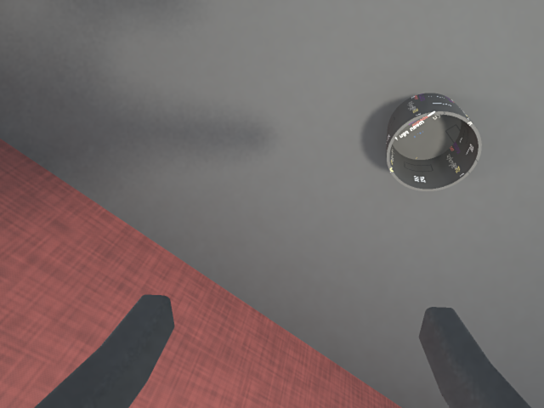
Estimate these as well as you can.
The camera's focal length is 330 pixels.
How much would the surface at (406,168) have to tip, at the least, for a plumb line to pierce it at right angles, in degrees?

86°

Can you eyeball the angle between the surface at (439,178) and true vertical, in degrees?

2°

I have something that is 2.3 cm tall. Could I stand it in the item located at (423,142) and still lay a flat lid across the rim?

yes

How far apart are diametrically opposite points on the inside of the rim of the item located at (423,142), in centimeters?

6.8 cm

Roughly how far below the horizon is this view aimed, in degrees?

50°

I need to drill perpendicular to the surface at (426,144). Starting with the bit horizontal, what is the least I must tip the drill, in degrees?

90°

